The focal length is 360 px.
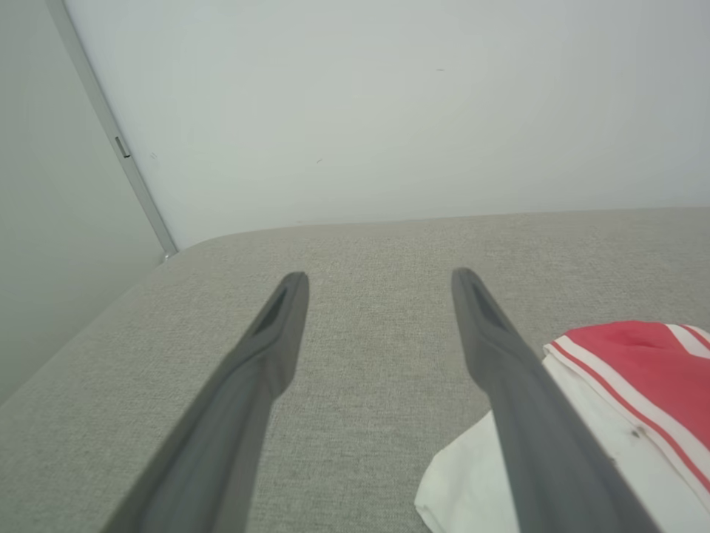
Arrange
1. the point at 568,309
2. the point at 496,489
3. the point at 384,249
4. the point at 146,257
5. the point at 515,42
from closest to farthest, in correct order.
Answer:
the point at 496,489
the point at 568,309
the point at 384,249
the point at 515,42
the point at 146,257

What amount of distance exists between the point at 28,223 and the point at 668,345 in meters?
0.717

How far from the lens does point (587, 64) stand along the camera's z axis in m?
0.464

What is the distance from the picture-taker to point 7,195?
0.499 m

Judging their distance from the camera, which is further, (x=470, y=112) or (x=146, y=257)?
(x=146, y=257)

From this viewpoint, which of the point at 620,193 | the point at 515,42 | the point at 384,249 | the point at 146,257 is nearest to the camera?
the point at 384,249

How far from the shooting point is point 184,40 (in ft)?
1.861

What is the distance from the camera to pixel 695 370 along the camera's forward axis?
0.169 meters

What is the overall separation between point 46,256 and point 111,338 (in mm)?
297

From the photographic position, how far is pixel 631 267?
0.289 meters

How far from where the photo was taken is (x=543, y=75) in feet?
1.590

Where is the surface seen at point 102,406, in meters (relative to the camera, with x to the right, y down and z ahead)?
(-0.180, 0.100, 0.279)

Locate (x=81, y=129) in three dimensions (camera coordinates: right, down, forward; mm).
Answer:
(-427, -216, 598)

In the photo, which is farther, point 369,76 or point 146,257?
point 146,257

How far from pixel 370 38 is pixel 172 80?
330 millimetres

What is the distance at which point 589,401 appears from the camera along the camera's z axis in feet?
0.639

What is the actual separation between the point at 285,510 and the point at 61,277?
55.5cm

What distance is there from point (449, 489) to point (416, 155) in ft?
1.660

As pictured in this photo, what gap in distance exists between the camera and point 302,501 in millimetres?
191

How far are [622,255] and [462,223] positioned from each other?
17.2 centimetres

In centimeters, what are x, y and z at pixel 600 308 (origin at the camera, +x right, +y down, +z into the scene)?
(18.5, 3.2, 25.4)

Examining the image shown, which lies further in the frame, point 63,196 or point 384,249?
point 63,196

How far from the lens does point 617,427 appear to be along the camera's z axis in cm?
17.8
